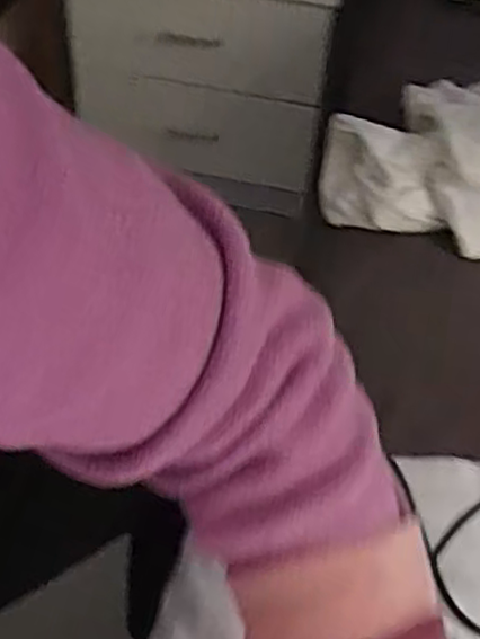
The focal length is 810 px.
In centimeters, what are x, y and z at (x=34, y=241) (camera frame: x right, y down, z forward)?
(-5.6, -2.1, 22.3)

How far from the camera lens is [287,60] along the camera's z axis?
1342 mm

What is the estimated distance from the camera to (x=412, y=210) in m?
0.766

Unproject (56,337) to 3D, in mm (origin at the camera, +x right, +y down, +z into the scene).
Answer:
(-52, 5, 233)

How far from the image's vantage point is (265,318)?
0.950 feet

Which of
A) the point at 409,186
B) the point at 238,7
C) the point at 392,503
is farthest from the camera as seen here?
the point at 238,7

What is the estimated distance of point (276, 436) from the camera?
29.4cm

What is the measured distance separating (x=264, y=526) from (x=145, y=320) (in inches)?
3.84

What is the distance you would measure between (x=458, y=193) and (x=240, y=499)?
0.544 m

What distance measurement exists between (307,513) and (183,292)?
0.317 feet

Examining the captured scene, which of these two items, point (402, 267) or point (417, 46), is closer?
point (402, 267)

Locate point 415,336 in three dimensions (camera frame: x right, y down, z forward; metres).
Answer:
(0.161, 0.016, 0.745)

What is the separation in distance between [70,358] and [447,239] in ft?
1.990

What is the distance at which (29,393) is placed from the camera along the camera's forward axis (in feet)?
0.787

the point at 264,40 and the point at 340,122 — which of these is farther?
the point at 264,40

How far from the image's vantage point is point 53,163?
0.232 meters

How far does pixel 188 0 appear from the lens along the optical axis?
1342mm

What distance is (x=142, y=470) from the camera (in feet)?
0.953

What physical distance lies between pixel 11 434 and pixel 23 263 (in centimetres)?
6.3

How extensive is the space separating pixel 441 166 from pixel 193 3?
28.51 inches

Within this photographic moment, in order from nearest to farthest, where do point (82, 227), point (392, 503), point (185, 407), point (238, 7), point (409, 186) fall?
point (82, 227) → point (185, 407) → point (392, 503) → point (409, 186) → point (238, 7)

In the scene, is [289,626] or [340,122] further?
[340,122]

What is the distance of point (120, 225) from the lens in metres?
0.251
